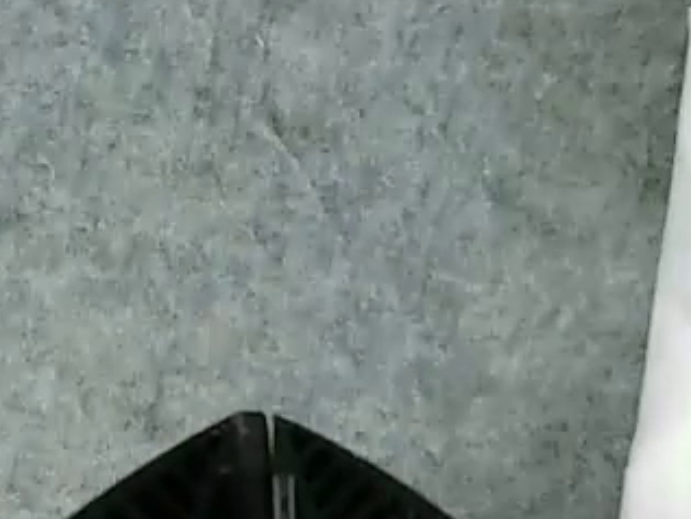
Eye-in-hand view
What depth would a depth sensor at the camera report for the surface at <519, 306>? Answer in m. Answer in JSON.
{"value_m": 0.241}
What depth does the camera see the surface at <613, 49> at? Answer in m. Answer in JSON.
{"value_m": 0.231}
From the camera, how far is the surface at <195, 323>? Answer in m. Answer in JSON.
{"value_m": 0.237}
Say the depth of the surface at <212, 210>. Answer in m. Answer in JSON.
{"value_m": 0.232}
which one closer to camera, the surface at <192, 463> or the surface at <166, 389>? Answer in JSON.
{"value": "surface at <192, 463>"}
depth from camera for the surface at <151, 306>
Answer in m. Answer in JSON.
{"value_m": 0.236}
